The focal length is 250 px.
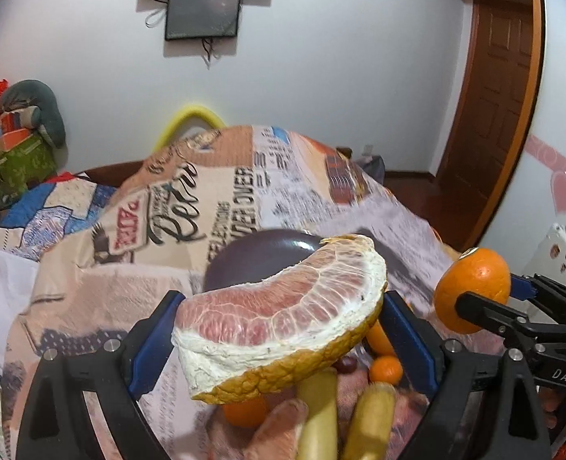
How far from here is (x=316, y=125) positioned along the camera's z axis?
5.127 feet

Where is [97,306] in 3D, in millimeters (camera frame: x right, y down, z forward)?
(-215, 90, 223)

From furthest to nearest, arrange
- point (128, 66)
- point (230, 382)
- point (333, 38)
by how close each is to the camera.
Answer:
point (333, 38) > point (128, 66) > point (230, 382)

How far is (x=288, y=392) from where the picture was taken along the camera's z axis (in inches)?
7.53

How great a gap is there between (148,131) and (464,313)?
1577mm

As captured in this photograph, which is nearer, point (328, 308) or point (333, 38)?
point (328, 308)

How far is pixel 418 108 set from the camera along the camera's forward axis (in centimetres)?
166.5

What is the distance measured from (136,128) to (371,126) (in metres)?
1.611

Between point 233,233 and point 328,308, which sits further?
point 233,233

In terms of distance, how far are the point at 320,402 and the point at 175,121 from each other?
1.465 meters

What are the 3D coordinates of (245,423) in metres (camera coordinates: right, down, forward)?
(-0.029, 0.151, 0.151)

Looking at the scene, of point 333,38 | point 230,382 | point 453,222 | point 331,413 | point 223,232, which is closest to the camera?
point 230,382

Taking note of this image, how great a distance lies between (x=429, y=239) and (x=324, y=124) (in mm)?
1365

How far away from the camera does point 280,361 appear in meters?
0.080

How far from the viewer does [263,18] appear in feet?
3.355

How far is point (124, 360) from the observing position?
0.060 metres

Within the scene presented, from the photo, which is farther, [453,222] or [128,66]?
[453,222]

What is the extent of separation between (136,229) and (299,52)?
1402mm

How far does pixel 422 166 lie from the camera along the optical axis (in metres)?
2.093

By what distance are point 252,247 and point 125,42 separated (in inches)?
56.27

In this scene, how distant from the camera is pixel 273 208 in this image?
0.456m

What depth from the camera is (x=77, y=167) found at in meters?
1.181

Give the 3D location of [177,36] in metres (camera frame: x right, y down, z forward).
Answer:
(-0.544, -0.984, 0.909)
